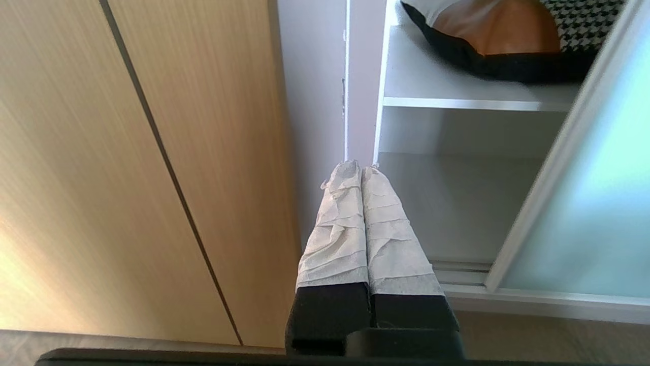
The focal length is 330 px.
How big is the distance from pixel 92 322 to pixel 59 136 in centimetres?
56.1

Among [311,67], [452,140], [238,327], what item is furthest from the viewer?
[452,140]

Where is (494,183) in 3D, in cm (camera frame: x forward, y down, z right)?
(104.7, -1.7, 54.1)

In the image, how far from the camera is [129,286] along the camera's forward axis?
2.197ft

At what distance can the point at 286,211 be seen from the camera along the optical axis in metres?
0.50

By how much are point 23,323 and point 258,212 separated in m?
0.77

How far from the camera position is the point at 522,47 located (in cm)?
59.3

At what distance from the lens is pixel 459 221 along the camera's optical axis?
3.092 ft

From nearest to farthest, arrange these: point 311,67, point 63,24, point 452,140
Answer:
point 63,24 < point 311,67 < point 452,140

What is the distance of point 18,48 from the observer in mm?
357

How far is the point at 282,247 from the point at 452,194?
0.66 metres

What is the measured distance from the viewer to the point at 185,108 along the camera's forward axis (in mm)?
390

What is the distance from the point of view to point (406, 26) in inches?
32.61

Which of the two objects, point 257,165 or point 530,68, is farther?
point 530,68

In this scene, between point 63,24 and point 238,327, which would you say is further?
point 238,327

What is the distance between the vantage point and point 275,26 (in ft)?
1.10

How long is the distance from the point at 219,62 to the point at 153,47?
0.07m

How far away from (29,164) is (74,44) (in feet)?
0.74

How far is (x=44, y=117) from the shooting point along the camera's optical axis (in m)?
0.41

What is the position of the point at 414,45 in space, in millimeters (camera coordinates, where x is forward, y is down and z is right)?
(744, -325, 202)

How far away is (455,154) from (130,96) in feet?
3.38

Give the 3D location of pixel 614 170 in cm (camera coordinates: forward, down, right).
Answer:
(58.9, -3.4, 52.3)

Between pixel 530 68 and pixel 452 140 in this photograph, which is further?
pixel 452 140
